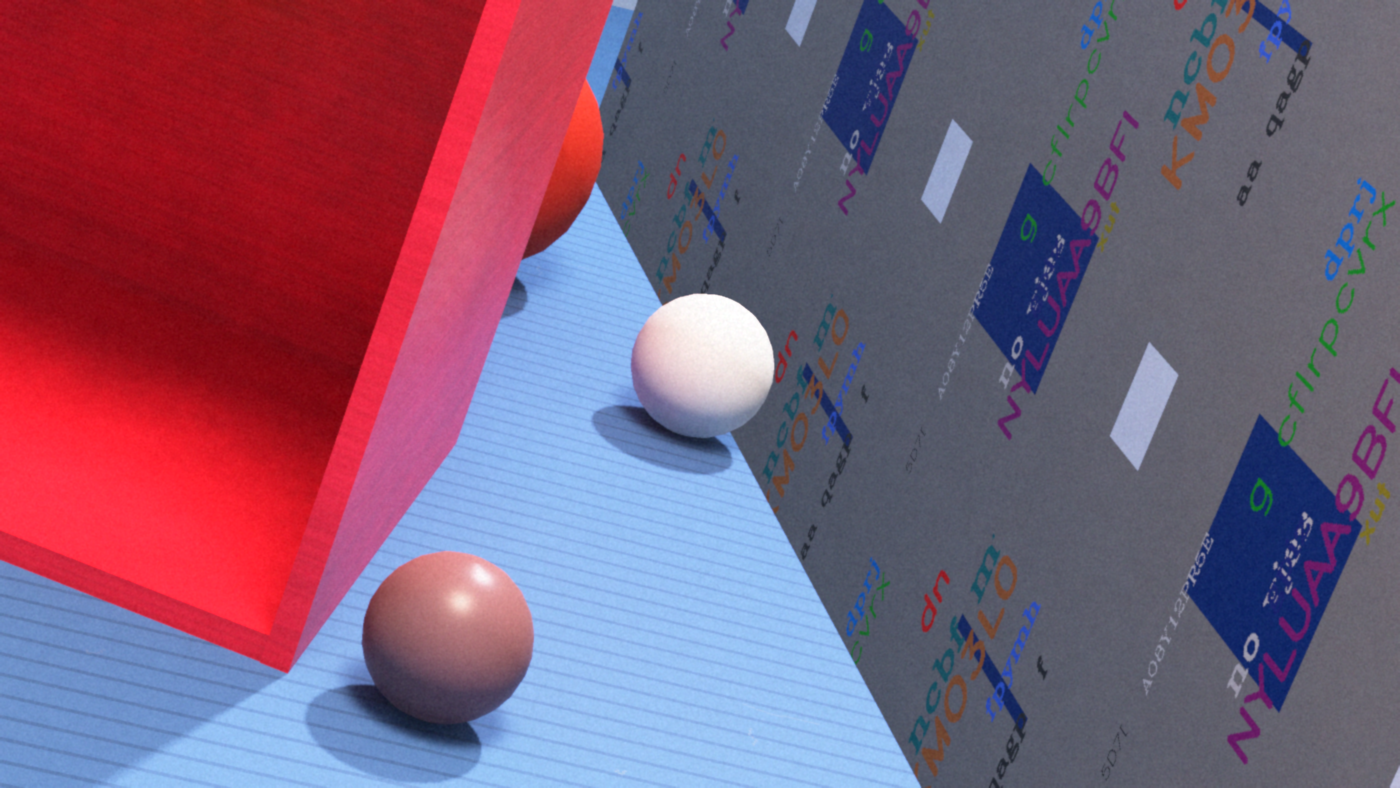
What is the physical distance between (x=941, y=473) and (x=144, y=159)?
765mm

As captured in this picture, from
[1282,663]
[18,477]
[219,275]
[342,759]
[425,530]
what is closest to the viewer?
[342,759]

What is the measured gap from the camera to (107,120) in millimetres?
872

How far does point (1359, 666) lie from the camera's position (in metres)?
1.187

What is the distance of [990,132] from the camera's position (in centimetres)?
163.8

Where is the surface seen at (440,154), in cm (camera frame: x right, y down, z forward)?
(-5.2, -4.8, 68.3)

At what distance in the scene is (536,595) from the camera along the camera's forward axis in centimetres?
80.6

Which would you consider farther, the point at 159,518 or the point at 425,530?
the point at 425,530

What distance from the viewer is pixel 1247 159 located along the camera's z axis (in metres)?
1.370

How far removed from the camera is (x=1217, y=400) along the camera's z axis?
1341 millimetres

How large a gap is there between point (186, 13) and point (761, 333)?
185mm

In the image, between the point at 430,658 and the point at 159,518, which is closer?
the point at 430,658

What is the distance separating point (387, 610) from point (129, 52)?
8.78 inches

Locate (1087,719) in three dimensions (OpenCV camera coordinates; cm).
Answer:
(15.6, 13.1, 137.8)

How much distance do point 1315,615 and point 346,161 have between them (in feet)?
1.622

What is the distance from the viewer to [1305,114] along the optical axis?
1.332 m

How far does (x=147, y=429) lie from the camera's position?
0.800m
